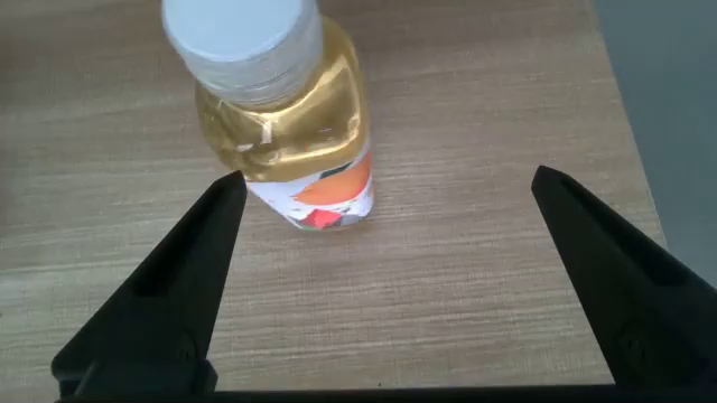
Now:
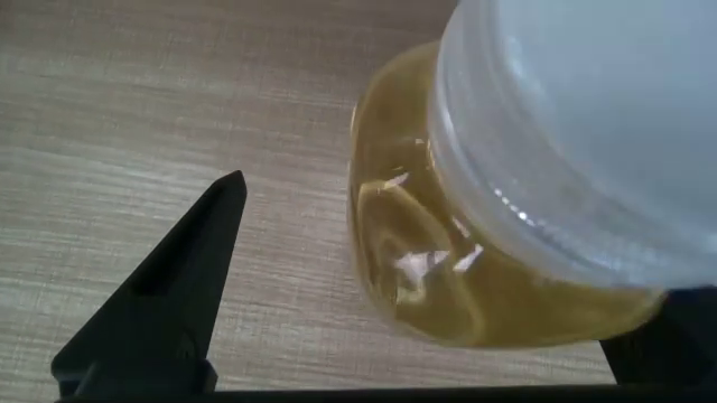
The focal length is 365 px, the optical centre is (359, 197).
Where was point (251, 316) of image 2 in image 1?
hidden
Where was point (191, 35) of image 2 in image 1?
[139, 65]
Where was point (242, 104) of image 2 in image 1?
[187, 106]
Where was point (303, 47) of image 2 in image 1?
hidden
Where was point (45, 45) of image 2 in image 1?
[37, 100]
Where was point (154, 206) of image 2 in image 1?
[137, 194]
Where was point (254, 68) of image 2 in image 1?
[191, 78]
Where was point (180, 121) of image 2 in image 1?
[144, 130]
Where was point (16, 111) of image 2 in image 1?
[28, 152]
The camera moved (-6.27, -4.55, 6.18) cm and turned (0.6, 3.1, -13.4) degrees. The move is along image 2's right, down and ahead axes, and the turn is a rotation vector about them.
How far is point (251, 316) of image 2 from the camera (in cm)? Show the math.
Same point in image 1: hidden, so can't triangulate
Depth by eye ≈ 18.9 cm
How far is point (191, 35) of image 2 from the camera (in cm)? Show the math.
Same point in image 1: (139, 65)
Lens distortion: small
Without the rotation = (139, 65) rotated by (-0.6, -3.1, 13.4) degrees = (150, 14)
Shift in x = 150 − 191 = -41 px
Pixels from centre = 150 − 359 = -209 px
Depth = (focal length × move right − pixels from centre × move ahead) / shift = (365 × (-6.27) − (-209) × 6.18) / (-41) = (-2288.55 − (-1291.62)) / (-41) = -996.93 / (-41) = 24.3 cm
